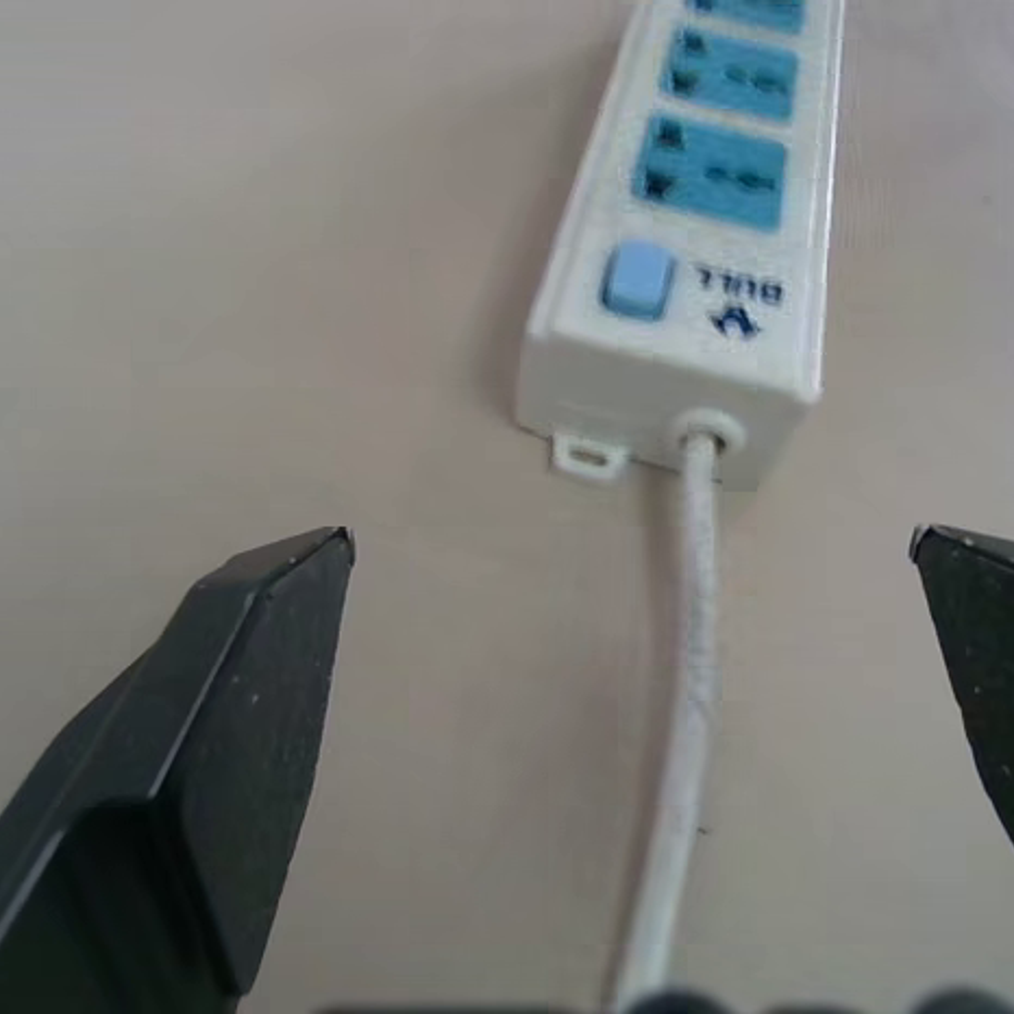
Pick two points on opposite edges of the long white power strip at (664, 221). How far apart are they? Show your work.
Real size ≈ 5.8 cm
Edge pixels: (565, 215), (828, 231)
Size in pixels = √((828 − 565)² + (231 − 215)²) = 263 px
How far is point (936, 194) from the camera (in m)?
0.26
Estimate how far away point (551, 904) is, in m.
0.15
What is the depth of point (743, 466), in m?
0.19
